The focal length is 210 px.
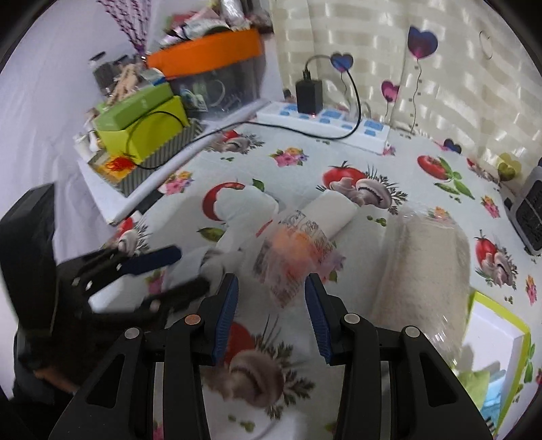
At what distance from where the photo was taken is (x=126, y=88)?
0.458 metres

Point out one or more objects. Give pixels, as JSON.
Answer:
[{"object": "green-rimmed box", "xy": [521, 335]}]

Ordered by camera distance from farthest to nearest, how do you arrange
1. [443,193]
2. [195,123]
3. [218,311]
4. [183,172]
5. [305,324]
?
[195,123] > [183,172] > [443,193] > [305,324] > [218,311]

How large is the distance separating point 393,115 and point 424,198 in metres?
0.225

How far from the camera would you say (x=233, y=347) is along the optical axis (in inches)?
6.37

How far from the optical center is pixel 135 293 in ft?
0.665

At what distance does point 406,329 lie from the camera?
0.212 feet

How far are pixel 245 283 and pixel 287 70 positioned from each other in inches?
19.13

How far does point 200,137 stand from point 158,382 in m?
0.432

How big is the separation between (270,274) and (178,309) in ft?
0.251

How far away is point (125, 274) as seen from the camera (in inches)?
5.86

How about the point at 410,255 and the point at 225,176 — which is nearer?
the point at 410,255

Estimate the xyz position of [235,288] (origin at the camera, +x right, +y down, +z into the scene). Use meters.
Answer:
(-0.019, 0.034, 0.112)

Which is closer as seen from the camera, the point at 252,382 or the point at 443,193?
the point at 252,382

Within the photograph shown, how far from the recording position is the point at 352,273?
18.9 cm

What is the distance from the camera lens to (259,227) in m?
0.182

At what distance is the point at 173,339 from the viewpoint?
0.063 metres

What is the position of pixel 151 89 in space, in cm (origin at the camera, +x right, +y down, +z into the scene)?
(-25.3, -29.4, 32.0)
